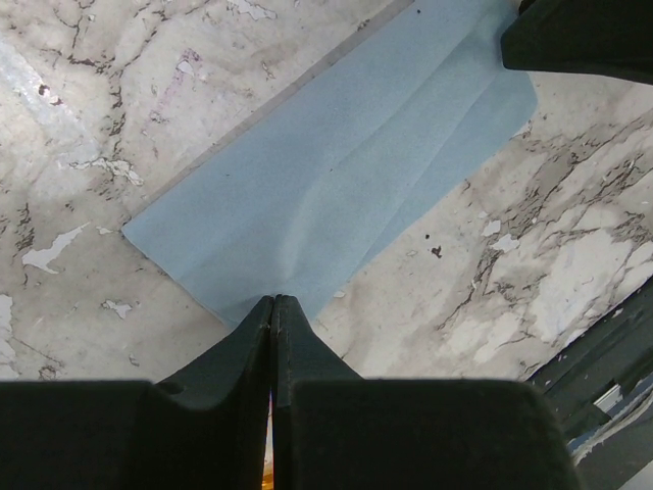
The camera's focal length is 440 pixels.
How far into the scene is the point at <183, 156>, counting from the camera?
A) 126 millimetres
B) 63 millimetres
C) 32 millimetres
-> A)
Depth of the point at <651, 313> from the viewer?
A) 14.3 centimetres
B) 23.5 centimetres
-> B)
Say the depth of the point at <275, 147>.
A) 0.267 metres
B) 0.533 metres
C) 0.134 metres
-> C)
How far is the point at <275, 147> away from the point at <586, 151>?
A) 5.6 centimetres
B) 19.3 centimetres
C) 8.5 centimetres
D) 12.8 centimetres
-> D)
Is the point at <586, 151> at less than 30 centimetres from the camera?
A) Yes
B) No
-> A)
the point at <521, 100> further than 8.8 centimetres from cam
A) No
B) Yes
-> B)
